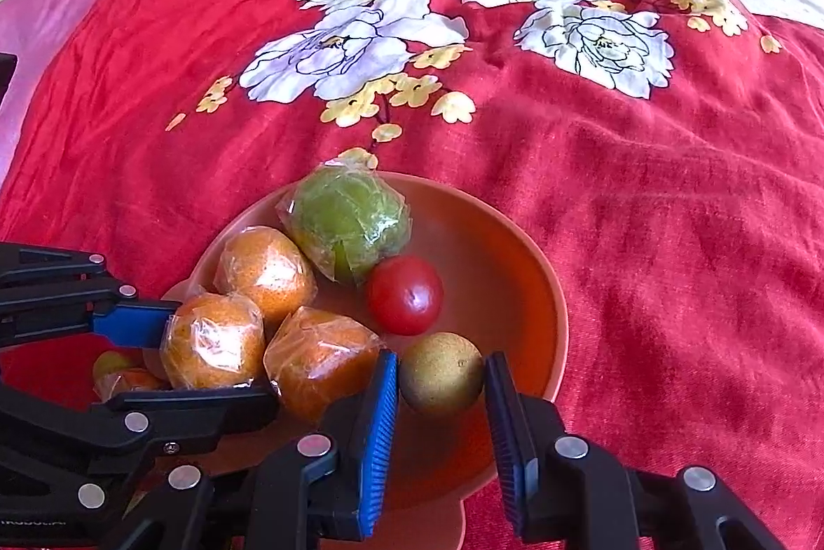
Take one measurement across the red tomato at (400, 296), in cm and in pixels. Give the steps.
Real size ~ 2.8 cm
Opposite edges: (365, 305), (443, 287)
Size in the image = sqrt((443 - 365)**2 + (305 - 287)**2) = 80 px
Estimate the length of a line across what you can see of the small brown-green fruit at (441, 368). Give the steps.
Real size ~ 2.4 cm
Opposite edges: (441, 332), (441, 417)
Size in the image = 417 - 332 = 85 px
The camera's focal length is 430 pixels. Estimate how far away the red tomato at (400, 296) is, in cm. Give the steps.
Distance from the camera = focal length * real size / size in the image = 430 * 2.8 / 80 = 15.1 cm
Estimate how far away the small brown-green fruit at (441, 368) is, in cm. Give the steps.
Distance from the camera = focal length * real size / size in the image = 430 * 2.4 / 85 = 12.1 cm
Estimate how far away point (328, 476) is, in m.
0.073
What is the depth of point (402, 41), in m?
0.263
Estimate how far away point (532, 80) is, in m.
0.215
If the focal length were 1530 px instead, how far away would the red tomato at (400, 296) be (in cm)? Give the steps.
Distance from the camera = focal length * real size / size in the image = 1530 * 2.8 / 80 = 53.5 cm
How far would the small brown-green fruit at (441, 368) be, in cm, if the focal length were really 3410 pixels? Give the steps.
Distance from the camera = focal length * real size / size in the image = 3410 * 2.4 / 85 = 96.3 cm
